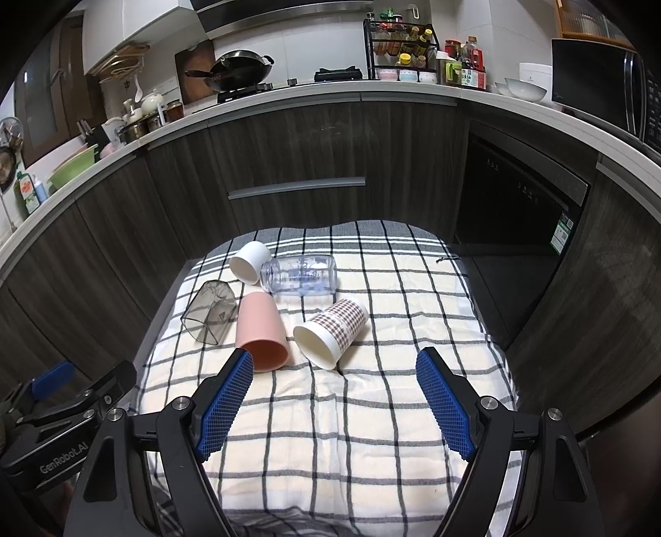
### If the white cup at (248, 260) and the patterned paper cup at (322, 338) were slid sideways until both sat on one line of sight from the camera, which would block the view of the other, the patterned paper cup at (322, 338) or the white cup at (248, 260)?
the patterned paper cup

### If a depth cutoff kept only the closer of the white cup at (248, 260) and the patterned paper cup at (322, 338), would the white cup at (248, 260) be cut out?
yes

